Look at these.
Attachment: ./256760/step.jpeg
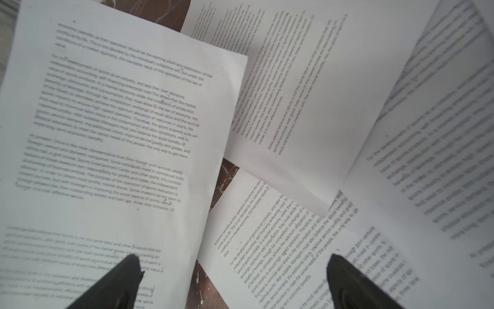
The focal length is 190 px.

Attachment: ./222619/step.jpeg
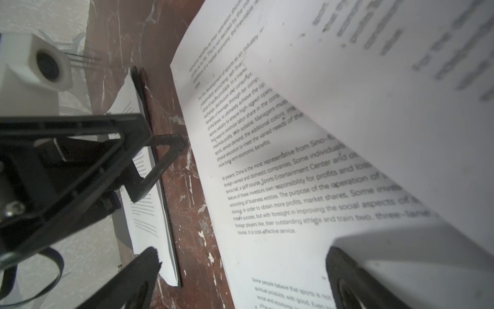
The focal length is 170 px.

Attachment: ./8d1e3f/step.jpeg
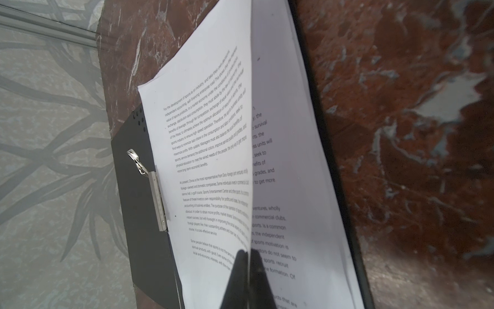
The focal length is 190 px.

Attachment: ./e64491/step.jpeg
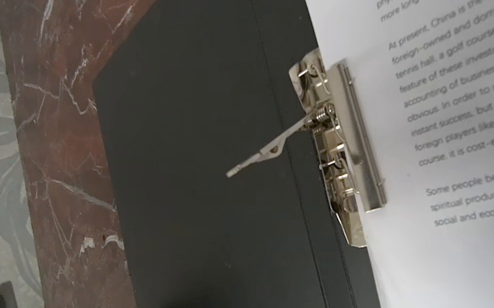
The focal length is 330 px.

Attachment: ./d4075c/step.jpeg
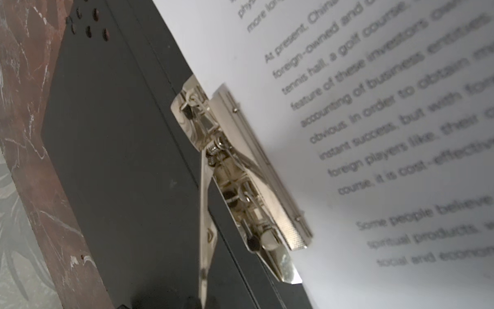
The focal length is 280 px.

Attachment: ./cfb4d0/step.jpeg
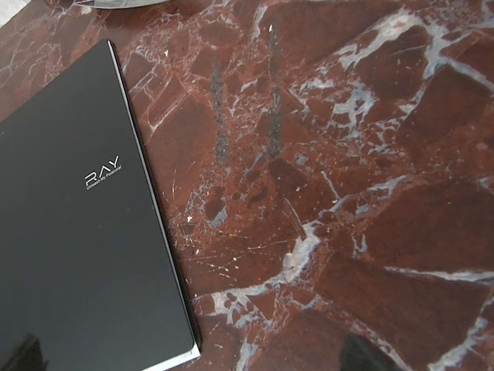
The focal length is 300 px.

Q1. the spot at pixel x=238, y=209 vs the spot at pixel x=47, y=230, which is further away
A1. The spot at pixel x=47, y=230.

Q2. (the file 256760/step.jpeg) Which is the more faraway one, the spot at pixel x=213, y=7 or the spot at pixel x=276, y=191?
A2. The spot at pixel x=213, y=7.

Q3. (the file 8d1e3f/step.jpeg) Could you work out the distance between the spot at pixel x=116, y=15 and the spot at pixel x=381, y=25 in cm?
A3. 44.2 cm.

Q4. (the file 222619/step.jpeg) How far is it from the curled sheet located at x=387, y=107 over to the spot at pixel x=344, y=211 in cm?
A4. 4.9 cm.

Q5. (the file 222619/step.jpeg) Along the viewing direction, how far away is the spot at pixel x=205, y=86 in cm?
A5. 15.1 cm.

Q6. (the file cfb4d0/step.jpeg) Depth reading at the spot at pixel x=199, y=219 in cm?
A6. 23.4 cm.

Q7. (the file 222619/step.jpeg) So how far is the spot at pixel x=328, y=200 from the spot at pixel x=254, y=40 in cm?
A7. 10.0 cm.

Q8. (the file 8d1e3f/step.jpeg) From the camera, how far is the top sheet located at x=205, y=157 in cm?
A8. 18.3 cm.

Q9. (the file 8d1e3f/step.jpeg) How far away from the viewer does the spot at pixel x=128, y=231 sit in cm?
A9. 41.4 cm.

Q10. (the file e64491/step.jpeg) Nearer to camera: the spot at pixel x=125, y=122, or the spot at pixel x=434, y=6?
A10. The spot at pixel x=434, y=6.

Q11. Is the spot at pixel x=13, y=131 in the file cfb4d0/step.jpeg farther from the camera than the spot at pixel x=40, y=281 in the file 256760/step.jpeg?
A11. Yes.

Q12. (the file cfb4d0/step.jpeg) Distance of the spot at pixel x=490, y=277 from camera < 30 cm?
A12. Yes.

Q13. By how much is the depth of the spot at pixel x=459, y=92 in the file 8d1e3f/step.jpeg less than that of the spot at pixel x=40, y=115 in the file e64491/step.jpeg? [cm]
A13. 43.9 cm.

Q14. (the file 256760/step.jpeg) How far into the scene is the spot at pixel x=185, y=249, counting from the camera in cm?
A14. 20.5 cm.

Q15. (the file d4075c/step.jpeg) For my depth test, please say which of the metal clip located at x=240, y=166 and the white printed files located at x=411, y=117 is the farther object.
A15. The metal clip.

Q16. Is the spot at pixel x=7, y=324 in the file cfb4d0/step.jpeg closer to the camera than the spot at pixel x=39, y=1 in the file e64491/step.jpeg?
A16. Yes.

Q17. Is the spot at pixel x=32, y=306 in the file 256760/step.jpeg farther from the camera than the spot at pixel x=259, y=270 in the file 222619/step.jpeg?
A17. Yes.

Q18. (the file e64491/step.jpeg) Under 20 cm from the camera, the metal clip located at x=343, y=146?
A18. Yes.

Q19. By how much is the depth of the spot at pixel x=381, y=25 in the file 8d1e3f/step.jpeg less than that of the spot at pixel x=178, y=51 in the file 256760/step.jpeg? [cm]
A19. 9.4 cm.

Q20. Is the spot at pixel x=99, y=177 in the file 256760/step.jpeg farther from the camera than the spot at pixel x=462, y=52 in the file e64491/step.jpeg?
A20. Yes.

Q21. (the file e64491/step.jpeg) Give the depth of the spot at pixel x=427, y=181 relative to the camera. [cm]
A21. 14.2 cm.

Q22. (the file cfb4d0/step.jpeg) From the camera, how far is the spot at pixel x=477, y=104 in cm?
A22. 19.9 cm.

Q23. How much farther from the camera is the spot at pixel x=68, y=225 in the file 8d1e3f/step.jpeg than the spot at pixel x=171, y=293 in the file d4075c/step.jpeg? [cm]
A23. 23.4 cm.

